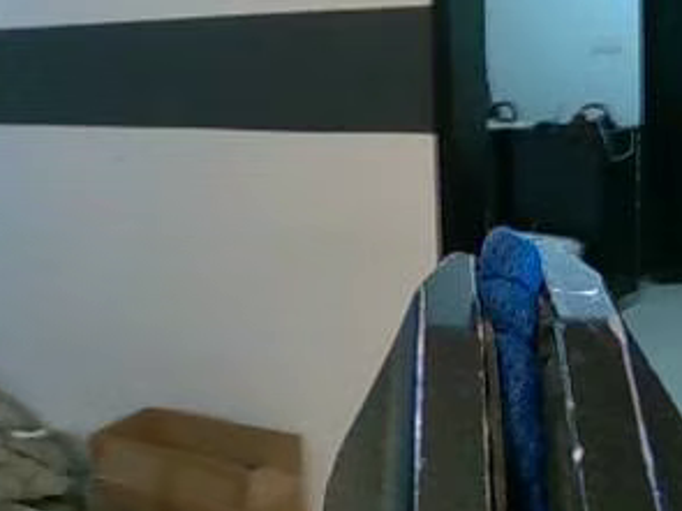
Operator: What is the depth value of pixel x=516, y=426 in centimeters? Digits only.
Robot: 8.0
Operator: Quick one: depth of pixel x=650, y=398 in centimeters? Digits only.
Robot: 7.7
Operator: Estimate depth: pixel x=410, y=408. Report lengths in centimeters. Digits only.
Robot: 7.8
